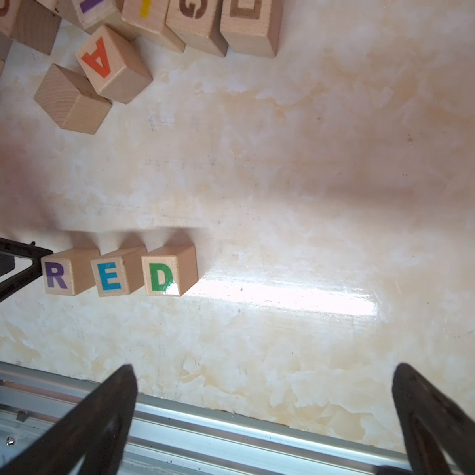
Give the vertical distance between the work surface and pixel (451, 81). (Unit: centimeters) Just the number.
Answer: 0
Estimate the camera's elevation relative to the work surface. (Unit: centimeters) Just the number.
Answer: 20
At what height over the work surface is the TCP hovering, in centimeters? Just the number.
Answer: 12
